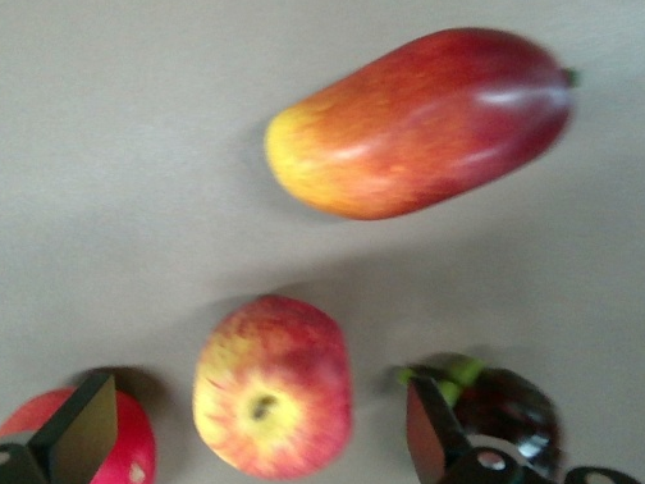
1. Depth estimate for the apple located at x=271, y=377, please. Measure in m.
0.193
